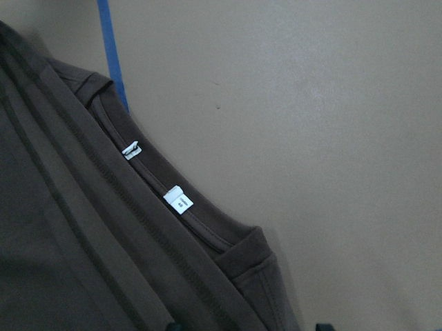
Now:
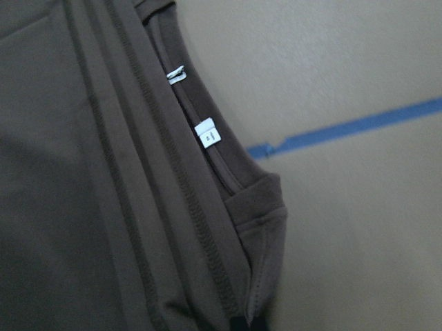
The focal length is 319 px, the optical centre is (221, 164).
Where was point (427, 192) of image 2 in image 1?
out of view
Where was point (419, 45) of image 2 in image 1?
out of view
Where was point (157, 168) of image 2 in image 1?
out of view
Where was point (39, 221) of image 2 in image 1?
out of view
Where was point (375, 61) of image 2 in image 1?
out of view
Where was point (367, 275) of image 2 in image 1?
out of view
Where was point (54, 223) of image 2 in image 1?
out of view
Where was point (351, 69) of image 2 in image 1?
out of view
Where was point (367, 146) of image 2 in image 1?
out of view
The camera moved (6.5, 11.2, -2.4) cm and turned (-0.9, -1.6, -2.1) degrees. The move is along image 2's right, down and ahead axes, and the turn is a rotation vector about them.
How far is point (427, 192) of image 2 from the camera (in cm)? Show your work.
Match in image 1: out of view, so can't triangulate
Depth by eye ~ 18.7 cm
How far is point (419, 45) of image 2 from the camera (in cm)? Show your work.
Match in image 1: out of view, so can't triangulate
Depth by eye ~ 21.4 cm
